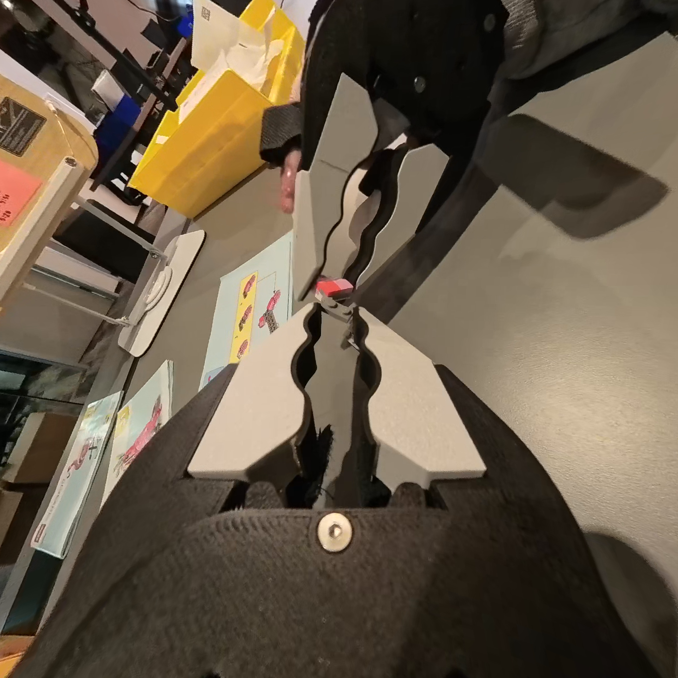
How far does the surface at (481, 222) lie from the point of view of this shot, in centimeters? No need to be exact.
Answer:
Close to 18cm.
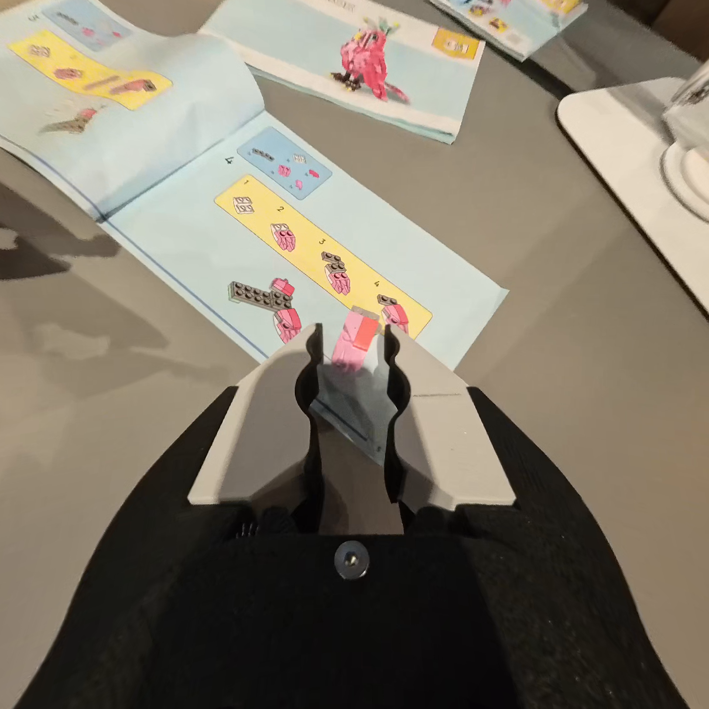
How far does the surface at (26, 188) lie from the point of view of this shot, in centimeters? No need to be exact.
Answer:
Close to 16cm.
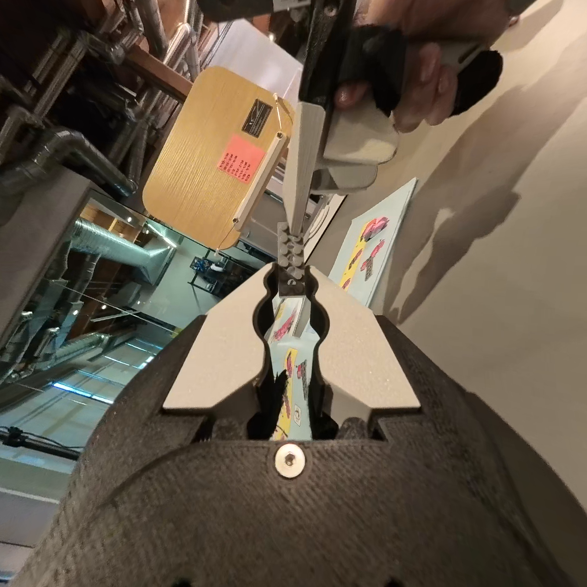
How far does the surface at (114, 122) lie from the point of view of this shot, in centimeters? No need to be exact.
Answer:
Close to 311cm.
